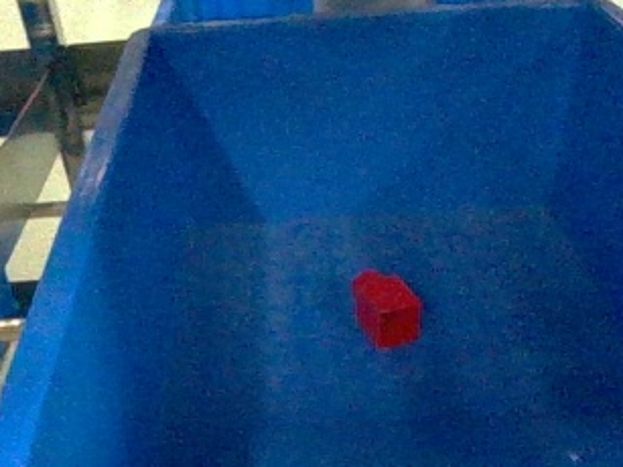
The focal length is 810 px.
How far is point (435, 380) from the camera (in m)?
0.54
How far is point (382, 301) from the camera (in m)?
0.56
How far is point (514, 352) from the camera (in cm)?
54.9
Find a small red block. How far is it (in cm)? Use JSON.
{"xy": [386, 305], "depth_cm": 55.2}
